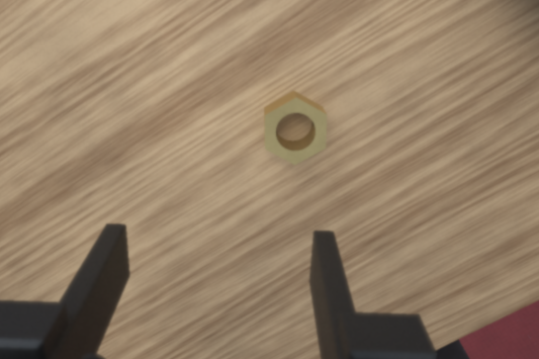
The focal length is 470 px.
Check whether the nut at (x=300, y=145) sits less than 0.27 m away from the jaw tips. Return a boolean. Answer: true
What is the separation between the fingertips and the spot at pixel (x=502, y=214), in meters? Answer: ~0.209 m
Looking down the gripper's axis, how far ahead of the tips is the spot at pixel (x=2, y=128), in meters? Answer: ~0.124 m
